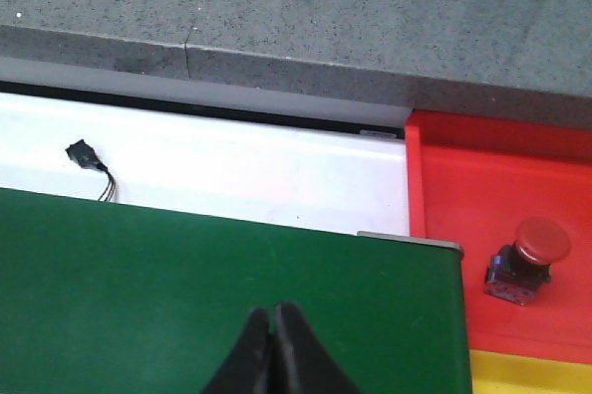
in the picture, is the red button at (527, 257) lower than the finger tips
No.
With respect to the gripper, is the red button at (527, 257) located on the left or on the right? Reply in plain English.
The lateral correction needed for the red button at (527, 257) is to the right.
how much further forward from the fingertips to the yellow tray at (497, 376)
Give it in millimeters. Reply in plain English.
Measured along the approach axis, the fingertips are short of the yellow tray at (497, 376) by 198 mm.
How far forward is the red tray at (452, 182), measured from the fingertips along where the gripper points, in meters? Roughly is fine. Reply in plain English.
Looking down the gripper's axis, the fingertips are behind the red tray at (452, 182) by 0.36 m.
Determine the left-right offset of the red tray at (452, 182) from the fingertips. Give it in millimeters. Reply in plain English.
Centering the tool tip on the red tray at (452, 182) calls for a sideways translation of 178 mm to the right.
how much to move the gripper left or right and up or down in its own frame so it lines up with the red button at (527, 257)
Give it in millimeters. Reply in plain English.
To line the gripper up with the red button at (527, 257) in its own frame, it should move 185 mm to the right and 85 mm down.
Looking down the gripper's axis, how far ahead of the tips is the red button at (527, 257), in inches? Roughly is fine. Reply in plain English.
Measured along the approach axis, the fingertips are short of the red button at (527, 257) by 9 in.
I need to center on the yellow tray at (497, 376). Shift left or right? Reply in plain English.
The side of the gripper that the yellow tray at (497, 376) is on is the right.
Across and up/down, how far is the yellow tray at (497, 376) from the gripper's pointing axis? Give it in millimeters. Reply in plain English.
Aligning the claw with the yellow tray at (497, 376) in gripper coordinates takes 166 mm to the right and 172 mm down.
